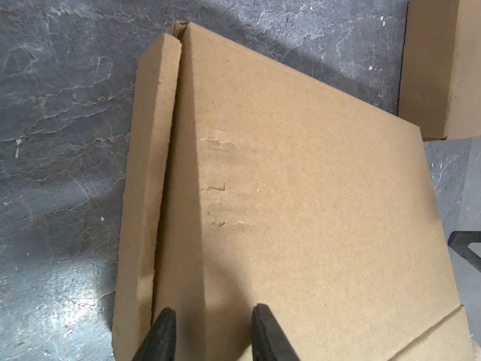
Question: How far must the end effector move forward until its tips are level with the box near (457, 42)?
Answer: approx. 25.2 cm

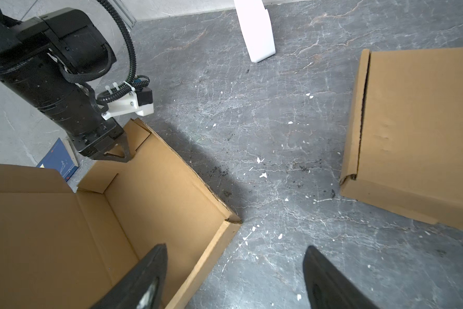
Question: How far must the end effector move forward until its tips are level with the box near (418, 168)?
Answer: approx. 7.5 cm

